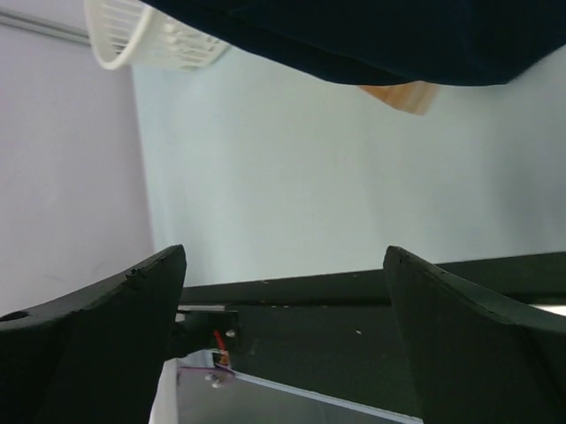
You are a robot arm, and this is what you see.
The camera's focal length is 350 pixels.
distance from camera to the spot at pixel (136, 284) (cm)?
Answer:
Approximately 10.5 centimeters.
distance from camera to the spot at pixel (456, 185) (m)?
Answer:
Looks like 0.331 meters.
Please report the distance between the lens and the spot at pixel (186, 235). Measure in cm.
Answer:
Maybe 74.4 centimeters.
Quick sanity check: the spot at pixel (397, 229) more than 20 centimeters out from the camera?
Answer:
Yes
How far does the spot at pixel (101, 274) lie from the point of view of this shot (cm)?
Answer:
It's roughly 85.3 centimeters from the lens.
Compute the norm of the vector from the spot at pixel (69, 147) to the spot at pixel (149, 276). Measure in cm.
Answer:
It's about 91.3 centimeters.
